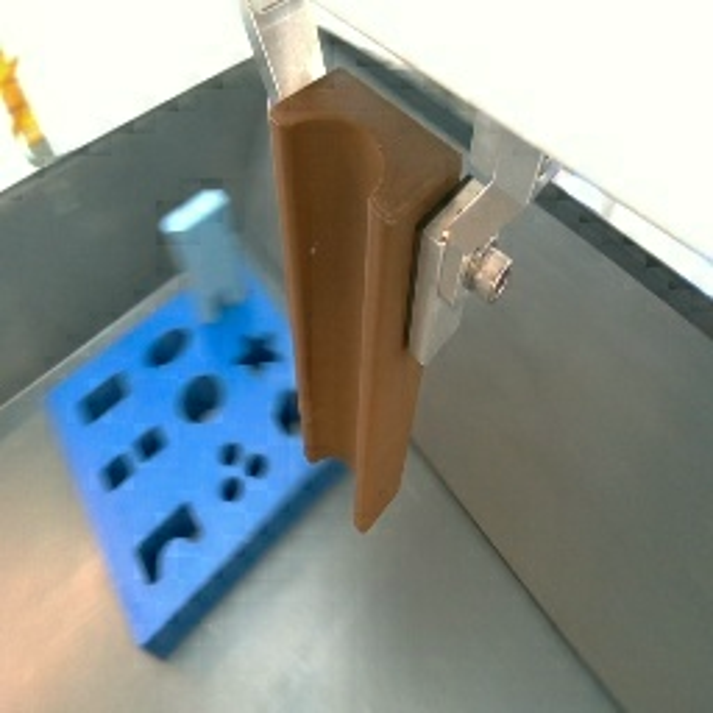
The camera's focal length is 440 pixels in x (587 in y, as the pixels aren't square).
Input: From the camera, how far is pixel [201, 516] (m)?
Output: 0.375
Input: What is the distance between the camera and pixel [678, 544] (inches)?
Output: 12.5
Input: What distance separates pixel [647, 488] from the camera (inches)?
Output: 12.9
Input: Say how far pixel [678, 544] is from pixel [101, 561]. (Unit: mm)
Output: 488
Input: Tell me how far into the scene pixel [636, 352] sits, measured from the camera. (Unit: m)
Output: 0.331
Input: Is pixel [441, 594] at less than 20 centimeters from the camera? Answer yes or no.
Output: No
